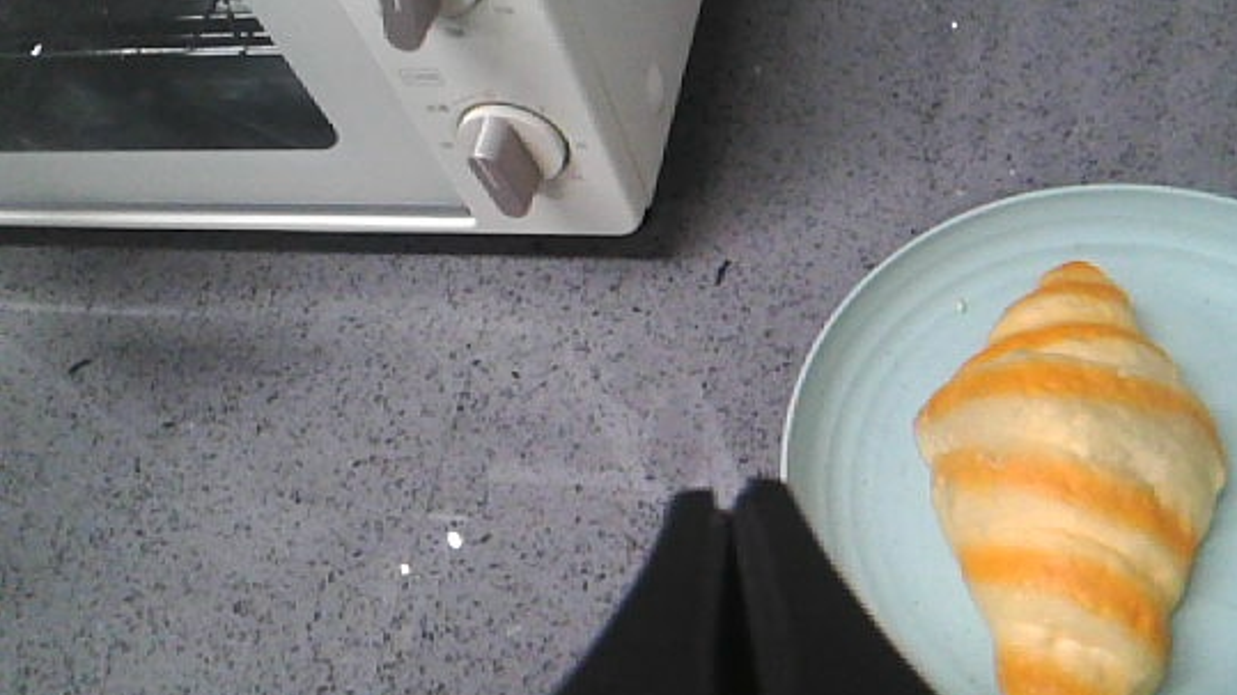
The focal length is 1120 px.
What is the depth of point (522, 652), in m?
0.346
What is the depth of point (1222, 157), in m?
0.405
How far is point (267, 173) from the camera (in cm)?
41.5
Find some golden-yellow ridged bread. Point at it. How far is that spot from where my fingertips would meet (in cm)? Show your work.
Where the fingertips would meet: at (747, 570), depth ≈ 11.7 cm
Golden-yellow ridged bread: at (1070, 448), depth ≈ 29.9 cm
Ahead = object depth − fingertip depth = 29.9 − 11.7 = 18.2 cm
Right of the fingertips ≈ 8.7 cm
Down from the fingertips ≈ 1.7 cm
Distance = √(ahead² + right² + down²) = √(18.2² + 8.7² + 1.7²) = 20.2 cm
